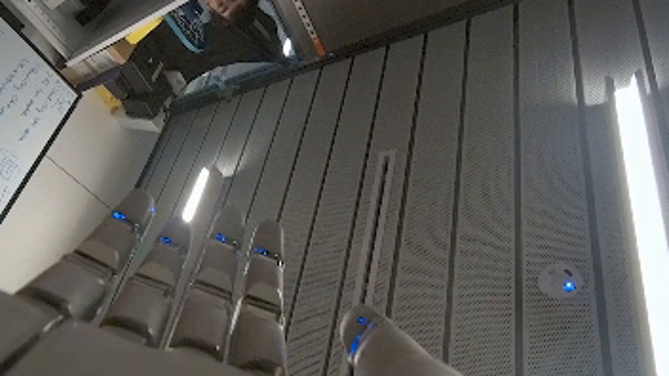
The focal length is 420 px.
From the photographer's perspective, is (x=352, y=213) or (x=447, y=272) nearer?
(x=447, y=272)

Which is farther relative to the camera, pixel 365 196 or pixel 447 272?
pixel 365 196

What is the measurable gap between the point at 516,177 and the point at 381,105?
0.691 m

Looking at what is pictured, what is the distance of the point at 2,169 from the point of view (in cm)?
163.1

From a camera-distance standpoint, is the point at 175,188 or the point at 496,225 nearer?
the point at 496,225

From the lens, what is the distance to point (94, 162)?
216.9 cm

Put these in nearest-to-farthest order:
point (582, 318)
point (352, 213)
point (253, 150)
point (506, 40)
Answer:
point (582, 318), point (352, 213), point (506, 40), point (253, 150)

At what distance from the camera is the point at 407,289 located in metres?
1.431

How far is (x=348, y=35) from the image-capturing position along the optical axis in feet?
7.341

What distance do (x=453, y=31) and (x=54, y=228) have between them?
2.100 meters

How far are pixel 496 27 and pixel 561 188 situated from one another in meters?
0.828

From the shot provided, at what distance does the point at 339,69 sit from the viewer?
2.274 m

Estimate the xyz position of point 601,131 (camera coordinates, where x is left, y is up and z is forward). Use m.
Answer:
(-0.834, 0.149, 1.515)

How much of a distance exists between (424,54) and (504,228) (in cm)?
94.7

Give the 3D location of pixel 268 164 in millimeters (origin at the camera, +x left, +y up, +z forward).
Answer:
(332, 101, 2078)

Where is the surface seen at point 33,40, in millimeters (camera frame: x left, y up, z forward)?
(1392, 627, 1862)

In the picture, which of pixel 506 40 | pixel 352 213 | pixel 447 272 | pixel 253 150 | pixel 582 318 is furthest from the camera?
pixel 253 150

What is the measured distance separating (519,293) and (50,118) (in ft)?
6.546

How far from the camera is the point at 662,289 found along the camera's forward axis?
1145 mm

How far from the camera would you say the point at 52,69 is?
1.845m

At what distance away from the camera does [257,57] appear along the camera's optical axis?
7.475 ft

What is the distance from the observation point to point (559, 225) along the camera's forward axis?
138.1cm

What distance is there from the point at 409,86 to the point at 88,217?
5.698 feet
